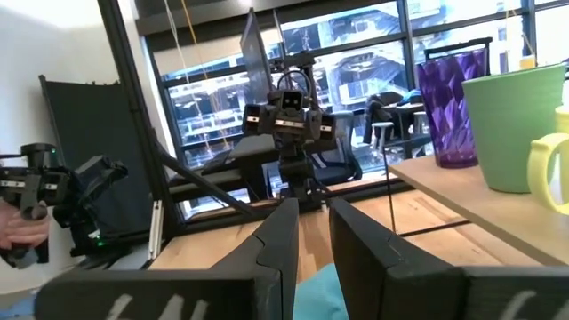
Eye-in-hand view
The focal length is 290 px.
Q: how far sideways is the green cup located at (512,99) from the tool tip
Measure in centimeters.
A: Right 19.6 cm.
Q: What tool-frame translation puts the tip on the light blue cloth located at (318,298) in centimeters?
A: Right 2.4 cm, then down 22.8 cm, then forward 17.5 cm.
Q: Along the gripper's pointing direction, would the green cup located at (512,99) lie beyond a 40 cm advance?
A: No.
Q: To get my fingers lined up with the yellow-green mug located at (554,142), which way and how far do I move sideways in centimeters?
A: Right 18.6 cm.
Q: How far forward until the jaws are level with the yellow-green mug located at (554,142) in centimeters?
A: Roughly 10.8 cm.
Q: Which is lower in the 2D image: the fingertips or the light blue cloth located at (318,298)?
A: The light blue cloth located at (318,298).
